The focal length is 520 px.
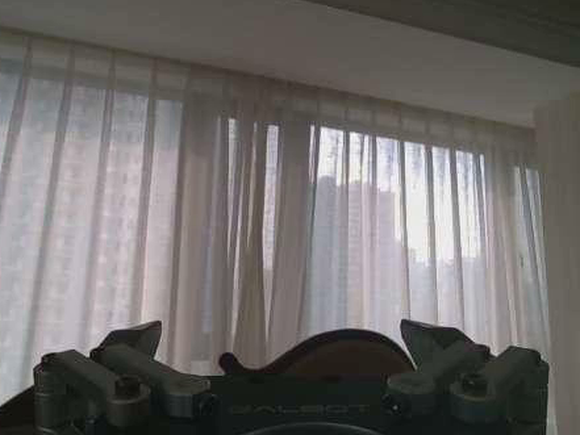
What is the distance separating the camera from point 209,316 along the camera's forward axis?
2.441 meters

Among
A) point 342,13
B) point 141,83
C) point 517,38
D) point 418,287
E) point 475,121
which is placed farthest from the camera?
point 475,121

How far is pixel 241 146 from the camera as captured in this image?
2644 mm

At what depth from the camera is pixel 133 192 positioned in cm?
240.8

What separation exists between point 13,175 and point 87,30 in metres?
0.717

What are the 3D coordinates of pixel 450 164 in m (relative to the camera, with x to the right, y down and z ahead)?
(0.946, -0.313, 3.132)

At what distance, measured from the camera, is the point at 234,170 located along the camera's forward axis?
8.574 feet

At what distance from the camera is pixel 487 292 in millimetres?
3058

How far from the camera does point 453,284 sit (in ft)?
9.766

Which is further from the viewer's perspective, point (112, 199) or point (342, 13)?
point (112, 199)

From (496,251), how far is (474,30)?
146.8cm

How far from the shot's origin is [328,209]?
2792 millimetres

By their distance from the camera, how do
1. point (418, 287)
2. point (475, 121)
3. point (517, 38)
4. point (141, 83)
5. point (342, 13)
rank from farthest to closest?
1. point (475, 121)
2. point (418, 287)
3. point (141, 83)
4. point (517, 38)
5. point (342, 13)

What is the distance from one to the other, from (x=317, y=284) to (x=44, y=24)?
1765 millimetres

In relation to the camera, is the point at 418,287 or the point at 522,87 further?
the point at 418,287

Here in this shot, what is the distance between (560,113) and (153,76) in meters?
2.008

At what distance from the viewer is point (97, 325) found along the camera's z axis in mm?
2248

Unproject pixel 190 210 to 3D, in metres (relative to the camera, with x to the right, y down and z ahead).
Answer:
(-0.486, -0.032, 2.493)

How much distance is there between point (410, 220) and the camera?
116.33 inches

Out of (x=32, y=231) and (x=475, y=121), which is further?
(x=475, y=121)

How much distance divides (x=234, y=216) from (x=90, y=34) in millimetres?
1064

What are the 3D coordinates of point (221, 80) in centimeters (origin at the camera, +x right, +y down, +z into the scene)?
(-35.6, -71.1, 266.8)

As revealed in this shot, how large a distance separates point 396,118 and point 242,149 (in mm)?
980
